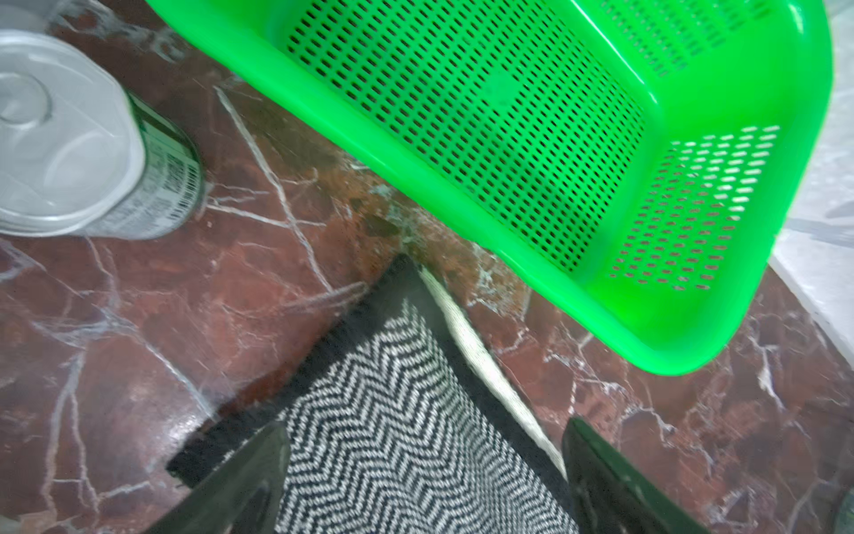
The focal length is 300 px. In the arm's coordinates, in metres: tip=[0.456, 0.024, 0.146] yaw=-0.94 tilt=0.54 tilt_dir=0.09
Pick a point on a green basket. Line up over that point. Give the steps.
Green basket: at (600, 134)
Where the gripper would land: (374, 340)
Error right in the picture ≈ 0.199 m
Error up in the picture ≈ 0.156 m
Picture right, in the arm's axes = (cos(yaw), sin(yaw)) = (cos(-0.94), sin(-0.94)) = (0.590, -0.808)
Picture up, in the arm's axes = (-sin(yaw), cos(yaw)) = (0.808, 0.590)
Move = error right × picture right + error up × picture up = 0.199 × (0.590, -0.808) + 0.156 × (0.808, 0.590) = (0.243, -0.069) m
New position = tip + move = (0.456, 0.024) + (0.243, -0.069) = (0.699, -0.045) m
Length of the move = √(0.243² + (-0.069)²) = 0.253 m
Lined up before moving (within 0.02 m)? 0.253 ≥ 0.02, so no
